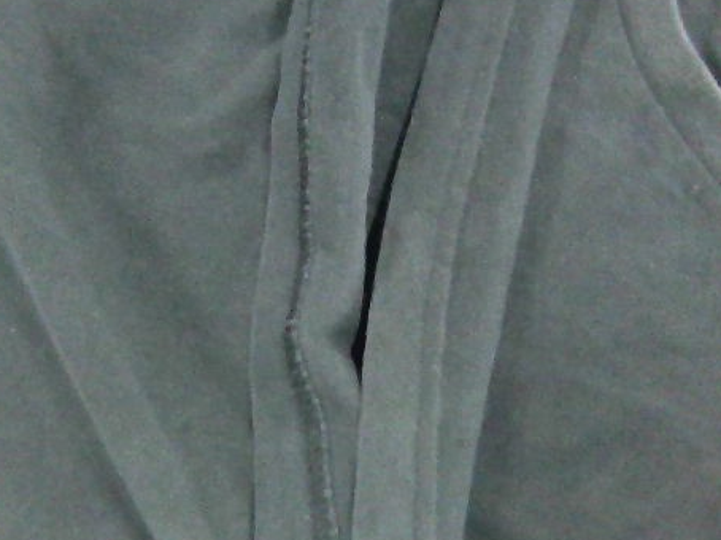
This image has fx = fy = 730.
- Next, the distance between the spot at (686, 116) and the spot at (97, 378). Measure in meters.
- about 0.183m
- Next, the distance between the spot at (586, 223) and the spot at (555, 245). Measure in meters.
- about 0.011m
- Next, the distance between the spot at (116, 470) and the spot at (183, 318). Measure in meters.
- about 0.044m
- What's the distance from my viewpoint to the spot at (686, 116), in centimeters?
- about 21.9cm
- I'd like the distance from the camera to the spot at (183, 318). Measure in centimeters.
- about 20.2cm
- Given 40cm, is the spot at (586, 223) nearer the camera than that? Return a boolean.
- true
